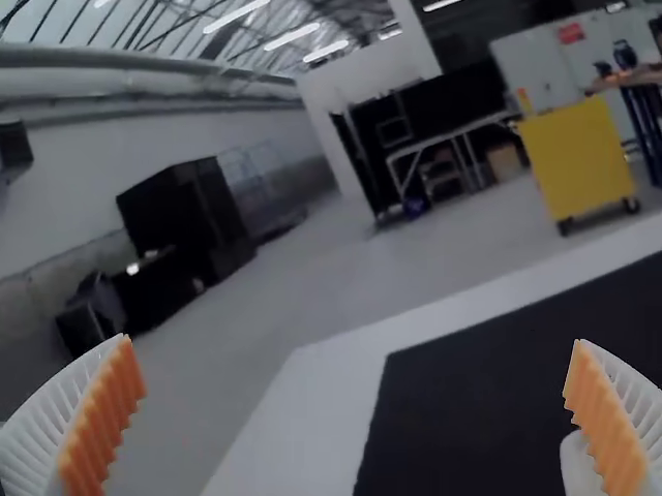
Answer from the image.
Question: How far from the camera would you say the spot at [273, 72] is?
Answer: 7.96 meters

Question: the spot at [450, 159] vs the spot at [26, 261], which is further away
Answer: The spot at [450, 159]

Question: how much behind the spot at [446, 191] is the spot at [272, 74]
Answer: 2.09 meters

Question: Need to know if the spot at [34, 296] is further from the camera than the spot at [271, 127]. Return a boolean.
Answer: False

